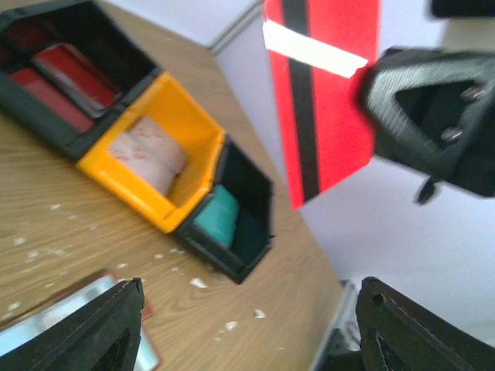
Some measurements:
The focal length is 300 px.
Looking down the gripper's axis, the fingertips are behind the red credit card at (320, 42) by 1.9 inches.
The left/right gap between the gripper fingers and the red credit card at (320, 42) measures 1.0 inches to the right.
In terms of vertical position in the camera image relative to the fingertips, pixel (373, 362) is further down.
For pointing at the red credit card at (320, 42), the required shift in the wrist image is up.
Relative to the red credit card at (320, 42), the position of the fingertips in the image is lower.
